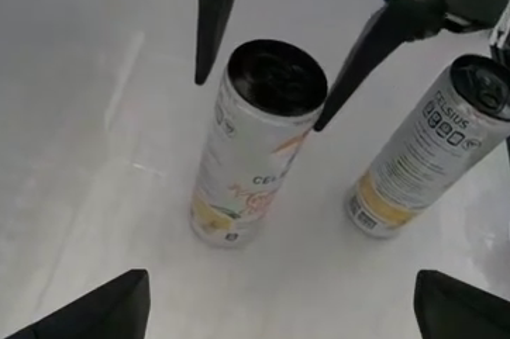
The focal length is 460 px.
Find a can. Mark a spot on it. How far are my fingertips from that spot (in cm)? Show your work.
Where the fingertips would meet: pixel (280, 289), depth ≈ 11.0 cm
Can: pixel (272, 90), depth ≈ 23.4 cm
Ahead = object depth − fingertip depth = 23.4 − 11.0 = 12.4 cm
Right of the fingertips ≈ 0.8 cm
Down from the fingertips ≈ -8.0 cm
Straight-line distance = √(ahead² + right² + down²) = √(12.4² + 0.8² + (-8.0)²) = 14.8 cm
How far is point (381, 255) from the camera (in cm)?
38.8
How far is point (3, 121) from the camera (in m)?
0.369
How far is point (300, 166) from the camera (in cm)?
41.7
